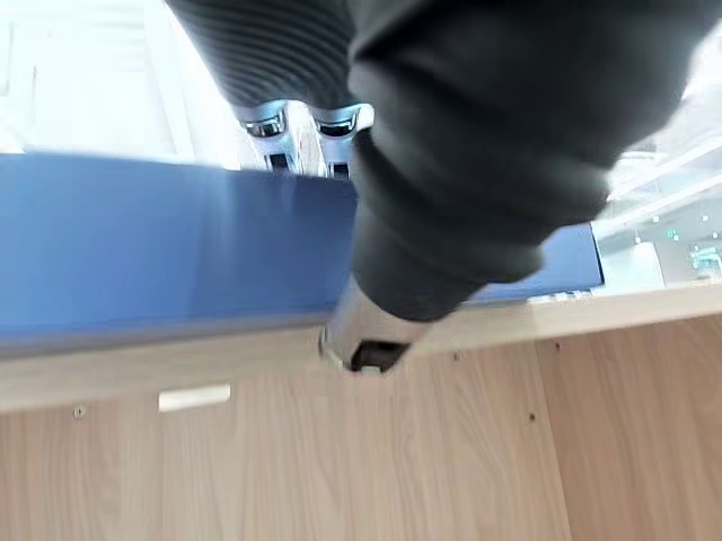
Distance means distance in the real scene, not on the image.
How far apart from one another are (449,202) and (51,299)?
4.55 inches

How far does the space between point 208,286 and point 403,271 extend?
62mm

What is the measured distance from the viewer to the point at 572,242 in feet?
0.465

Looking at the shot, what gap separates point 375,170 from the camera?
0.065 m

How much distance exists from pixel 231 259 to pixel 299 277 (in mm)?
20

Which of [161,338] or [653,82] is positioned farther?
[161,338]

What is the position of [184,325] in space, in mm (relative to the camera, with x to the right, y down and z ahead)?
(-57, 11, 108)

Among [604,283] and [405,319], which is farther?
[604,283]

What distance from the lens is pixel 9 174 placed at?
96 mm

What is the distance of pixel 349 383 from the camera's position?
36.4 centimetres

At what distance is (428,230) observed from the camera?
6.4 centimetres

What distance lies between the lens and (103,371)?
0.408ft

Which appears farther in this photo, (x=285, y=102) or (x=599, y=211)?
(x=285, y=102)

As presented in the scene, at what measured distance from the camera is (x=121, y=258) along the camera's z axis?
0.343 ft

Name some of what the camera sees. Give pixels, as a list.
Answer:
- folder [134, 248]

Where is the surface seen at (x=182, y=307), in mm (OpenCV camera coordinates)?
(-55, 5, 105)

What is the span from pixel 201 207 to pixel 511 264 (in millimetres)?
91

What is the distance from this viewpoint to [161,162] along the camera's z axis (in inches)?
4.37
